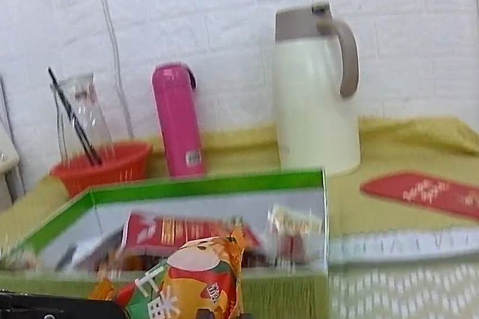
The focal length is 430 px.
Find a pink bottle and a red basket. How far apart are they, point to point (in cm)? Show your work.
Pink bottle: at (173, 79), depth: about 66.8 cm
Red basket: at (122, 164), depth: about 65.9 cm
Offset in the image plane: about 16.0 cm
Depth offset = 66.8 - 65.9 = 0.9 cm
Straight-line distance = sqrt(offset in the image plane^2 + depth offset^2) = sqrt(16.0^2 + 0.9^2) = 16.0 cm
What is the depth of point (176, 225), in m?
0.353
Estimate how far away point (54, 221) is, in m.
0.432
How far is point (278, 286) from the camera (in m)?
0.258
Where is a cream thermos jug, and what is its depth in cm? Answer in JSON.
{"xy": [316, 66], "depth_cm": 58.2}
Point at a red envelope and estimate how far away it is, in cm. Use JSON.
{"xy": [412, 188], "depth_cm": 52.5}
